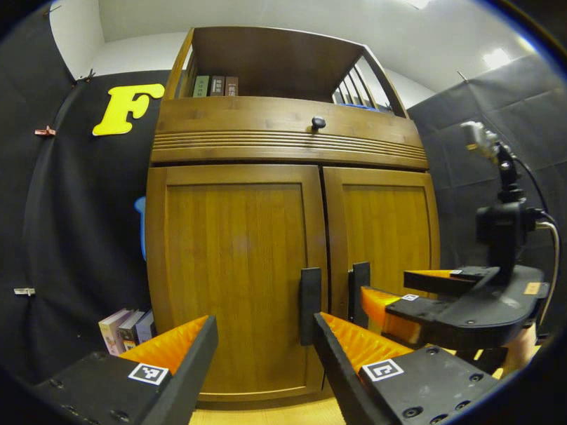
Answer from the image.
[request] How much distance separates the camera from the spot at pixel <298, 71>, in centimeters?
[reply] About 69.6 cm from the camera.
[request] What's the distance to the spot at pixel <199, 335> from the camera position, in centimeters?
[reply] Maybe 11.2 cm.
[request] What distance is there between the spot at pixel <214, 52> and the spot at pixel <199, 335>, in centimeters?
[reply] My estimate is 83.1 cm.
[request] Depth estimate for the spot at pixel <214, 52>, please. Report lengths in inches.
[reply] It's about 21.2 in away.
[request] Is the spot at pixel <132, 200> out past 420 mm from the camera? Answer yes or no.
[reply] yes
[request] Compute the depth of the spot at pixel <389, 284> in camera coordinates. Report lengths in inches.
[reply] 14.0 in, roughly.
